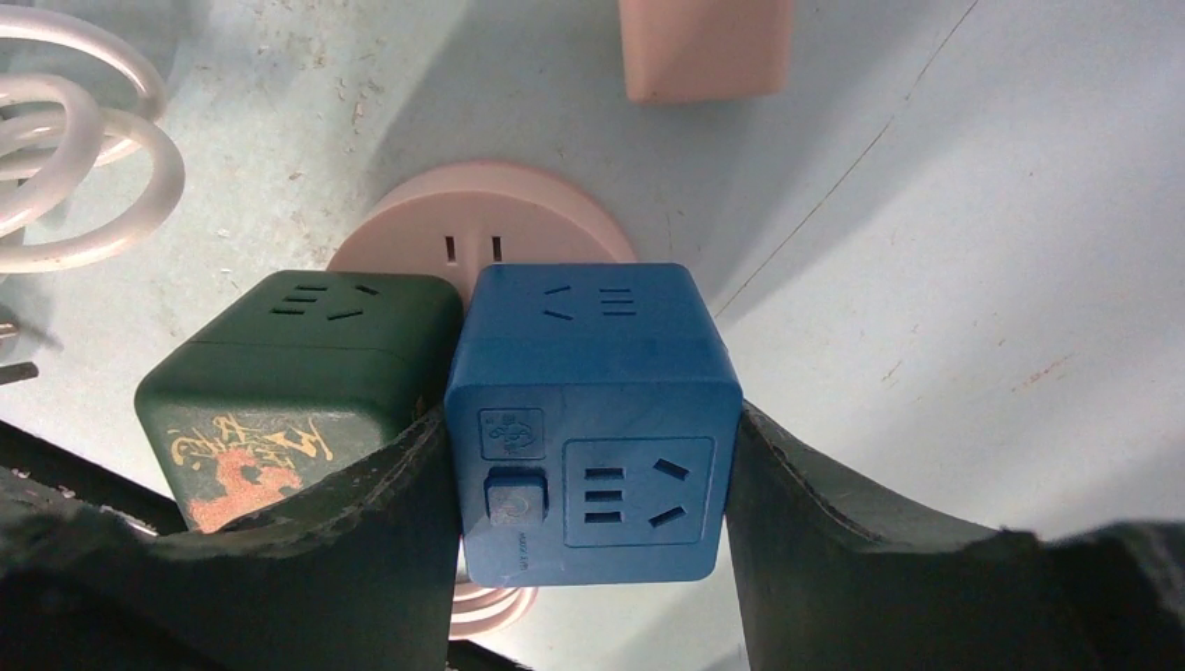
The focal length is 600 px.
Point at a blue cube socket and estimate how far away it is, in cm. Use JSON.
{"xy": [594, 394], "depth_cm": 11.4}
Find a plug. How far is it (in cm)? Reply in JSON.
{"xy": [310, 373], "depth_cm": 12.0}
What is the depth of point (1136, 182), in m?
0.180
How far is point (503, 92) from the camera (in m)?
0.167
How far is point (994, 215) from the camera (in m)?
0.185
